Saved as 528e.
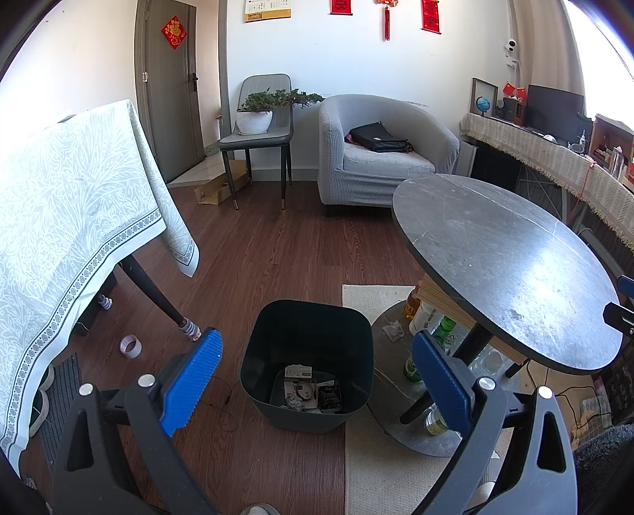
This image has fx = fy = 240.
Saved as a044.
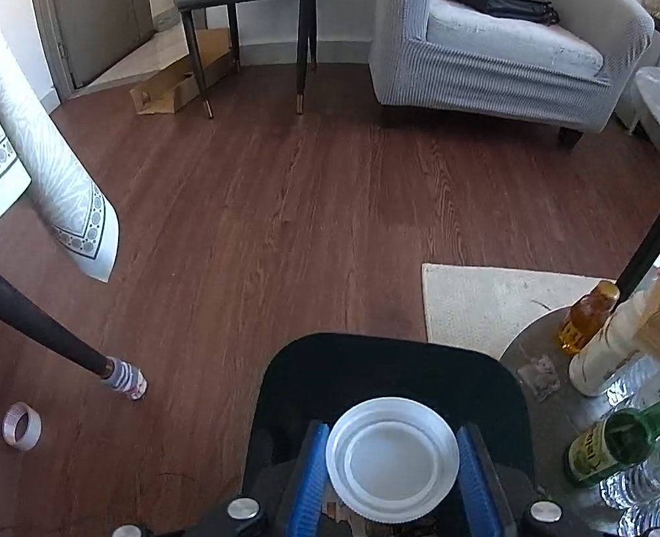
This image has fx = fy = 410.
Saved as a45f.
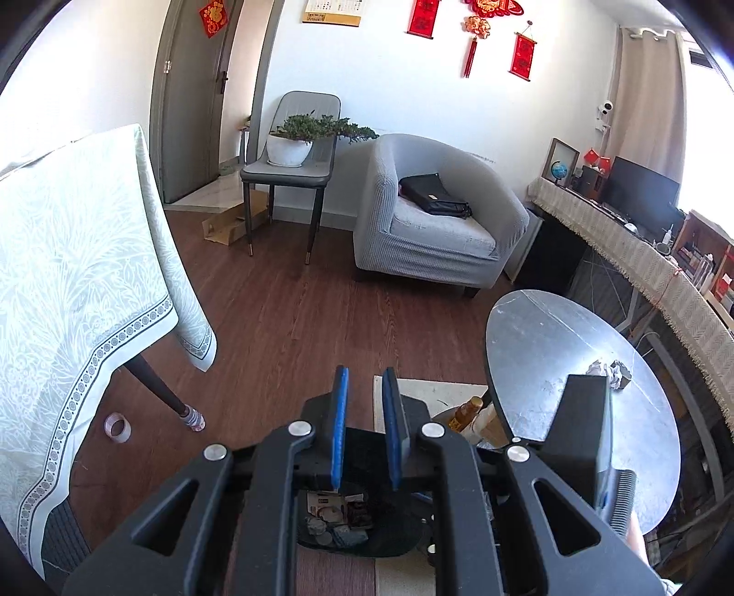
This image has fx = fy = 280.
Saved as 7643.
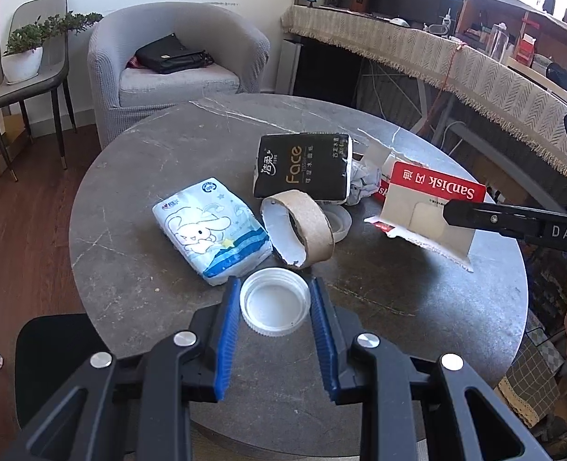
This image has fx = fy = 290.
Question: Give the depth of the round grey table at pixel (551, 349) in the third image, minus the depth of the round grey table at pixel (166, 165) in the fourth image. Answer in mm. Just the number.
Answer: 88

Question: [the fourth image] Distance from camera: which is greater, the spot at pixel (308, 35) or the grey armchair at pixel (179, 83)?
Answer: spot at pixel (308, 35)

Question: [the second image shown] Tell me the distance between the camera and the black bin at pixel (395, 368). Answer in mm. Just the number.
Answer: 362

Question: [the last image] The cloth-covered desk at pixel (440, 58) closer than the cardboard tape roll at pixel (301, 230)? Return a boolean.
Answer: false

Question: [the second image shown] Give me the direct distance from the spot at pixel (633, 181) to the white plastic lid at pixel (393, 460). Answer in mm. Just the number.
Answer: 1340

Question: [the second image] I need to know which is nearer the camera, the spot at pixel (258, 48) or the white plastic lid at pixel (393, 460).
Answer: white plastic lid at pixel (393, 460)

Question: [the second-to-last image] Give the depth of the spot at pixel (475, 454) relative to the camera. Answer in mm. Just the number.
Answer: 71

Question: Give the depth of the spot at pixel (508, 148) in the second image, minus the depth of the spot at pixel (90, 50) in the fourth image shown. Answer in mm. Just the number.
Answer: 409

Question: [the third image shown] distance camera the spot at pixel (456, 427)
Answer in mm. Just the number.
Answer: 608

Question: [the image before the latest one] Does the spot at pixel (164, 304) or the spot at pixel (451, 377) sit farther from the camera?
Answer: spot at pixel (451, 377)

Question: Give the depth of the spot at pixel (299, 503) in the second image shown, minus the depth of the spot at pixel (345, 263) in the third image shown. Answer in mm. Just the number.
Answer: -1332

